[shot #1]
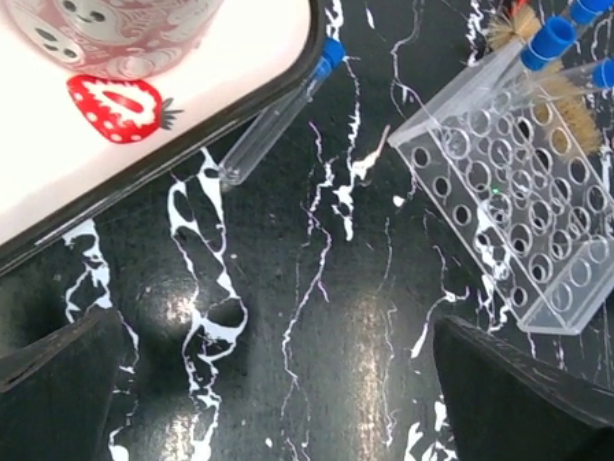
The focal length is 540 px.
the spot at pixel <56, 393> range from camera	102 millimetres
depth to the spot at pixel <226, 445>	222 millimetres
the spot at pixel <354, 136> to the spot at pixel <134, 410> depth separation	59 millimetres
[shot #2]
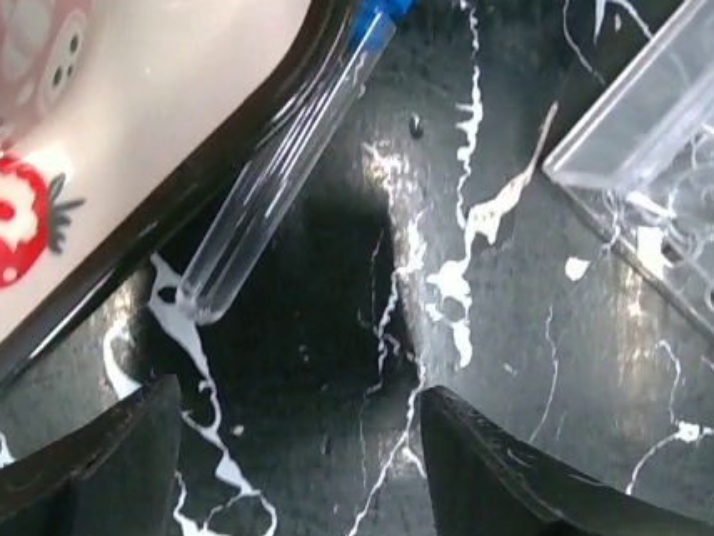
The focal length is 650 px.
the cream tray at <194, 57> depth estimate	132 millimetres
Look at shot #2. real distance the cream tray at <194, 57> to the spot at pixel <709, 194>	118 millimetres
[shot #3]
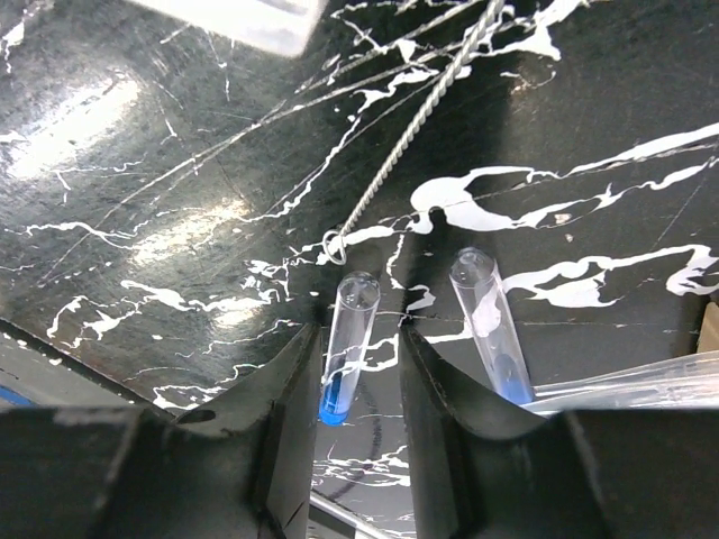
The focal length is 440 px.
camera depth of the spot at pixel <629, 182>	96 millimetres
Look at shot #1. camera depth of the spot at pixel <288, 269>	244 millimetres
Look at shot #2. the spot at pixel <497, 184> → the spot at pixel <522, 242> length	15 millimetres
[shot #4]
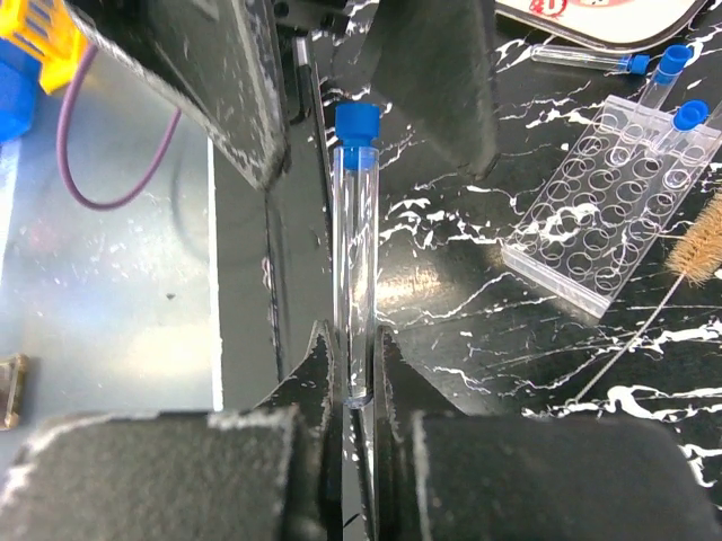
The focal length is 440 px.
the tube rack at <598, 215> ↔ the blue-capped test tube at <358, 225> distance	256 millimetres
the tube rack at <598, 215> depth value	314 millimetres
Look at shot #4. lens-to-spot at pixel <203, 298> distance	424 millimetres
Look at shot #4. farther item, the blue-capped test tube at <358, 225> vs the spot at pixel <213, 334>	the spot at pixel <213, 334>
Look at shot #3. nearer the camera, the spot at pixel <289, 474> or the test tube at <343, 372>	the spot at pixel <289, 474>
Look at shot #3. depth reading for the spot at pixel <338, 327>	146 millimetres
